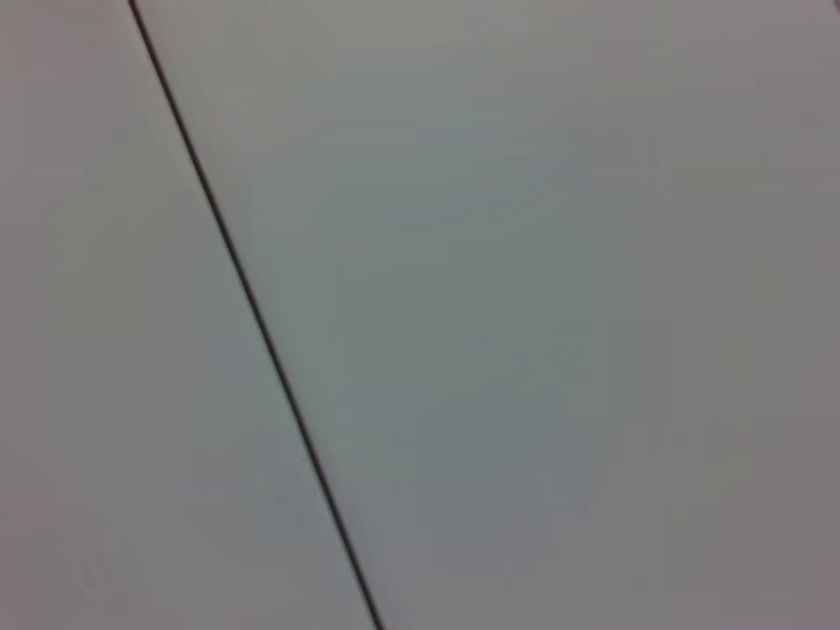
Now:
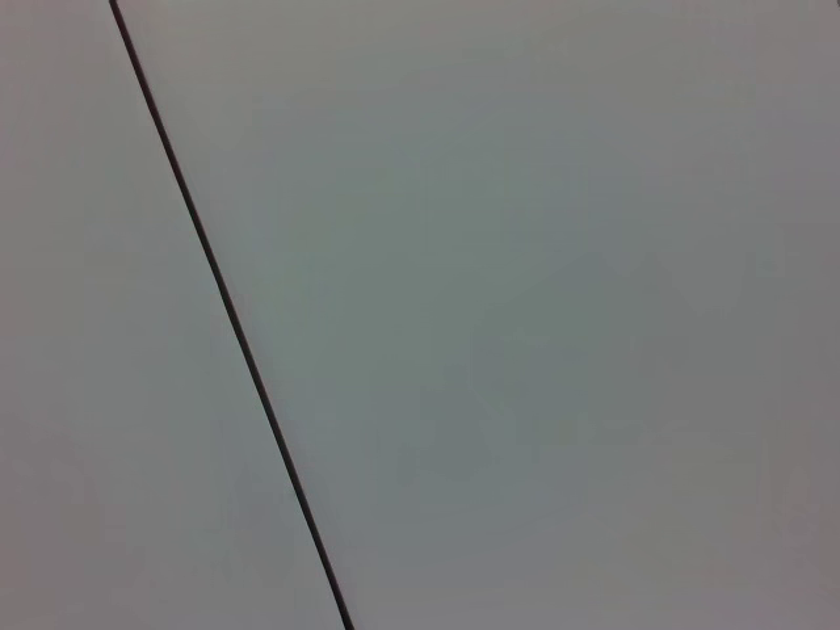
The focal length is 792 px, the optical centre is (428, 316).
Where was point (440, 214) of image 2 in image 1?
[510, 341]
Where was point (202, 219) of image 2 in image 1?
[275, 358]
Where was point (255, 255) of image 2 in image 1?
[328, 391]
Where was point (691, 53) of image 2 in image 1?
[751, 169]
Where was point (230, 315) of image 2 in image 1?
[304, 453]
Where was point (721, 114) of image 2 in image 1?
[788, 228]
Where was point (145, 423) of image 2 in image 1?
[223, 572]
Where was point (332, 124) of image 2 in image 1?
[399, 257]
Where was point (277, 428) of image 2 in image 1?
[355, 570]
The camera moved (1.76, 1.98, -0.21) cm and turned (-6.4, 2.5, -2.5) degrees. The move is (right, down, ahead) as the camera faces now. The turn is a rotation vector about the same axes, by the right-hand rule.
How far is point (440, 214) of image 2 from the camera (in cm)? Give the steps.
Same point in image 1: (510, 341)
Lens distortion: small
With the camera's turn undone = (510, 341) rotated by (6.4, -2.5, 2.5) degrees = (476, 255)
Disparity in y = 255 − 214 = 41 px
Pixels from centre = 255 − 316 = -61 px
Depth = (focal length × move down − pixels from centre × move ahead) / disparity = (792 × 1.98 − (-61) × (-0.21)) / 41 = (1568.16 − 12.81) / 41 = 1555.35 / 41 = 37.9 cm
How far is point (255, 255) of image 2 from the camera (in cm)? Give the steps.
Same point in image 1: (328, 391)
Lens distortion: small
With the camera's turn undone = (328, 391) rotated by (6.4, -2.5, 2.5) degrees = (292, 297)
Disparity in y = 297 − 255 = 42 px
Pixels from centre = 297 − 316 = -19 px
Depth = (focal length × move down − pixels from centre × move ahead) / disparity = (792 × 1.98 − (-19) × (-0.21)) / 42 = (1568.16 − 3.99) / 42 = 1564.17 / 42 = 37.2 cm
